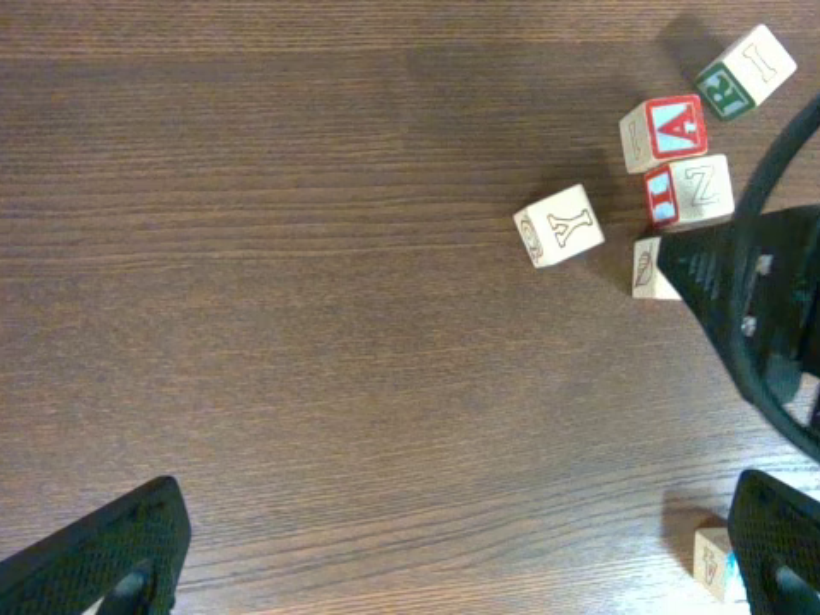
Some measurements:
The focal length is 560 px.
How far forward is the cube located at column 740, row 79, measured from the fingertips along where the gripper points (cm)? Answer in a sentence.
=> The gripper's remaining advance to be level with the cube located at column 740, row 79 is 23.0 centimetres.
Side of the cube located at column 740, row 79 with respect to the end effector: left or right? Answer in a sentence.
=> Relative to the gripper, the cube located at column 740, row 79 is on the right.
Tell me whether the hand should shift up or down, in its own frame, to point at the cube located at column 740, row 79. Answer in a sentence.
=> In the gripper frame, the vertical direction toward the cube located at column 740, row 79 is up.
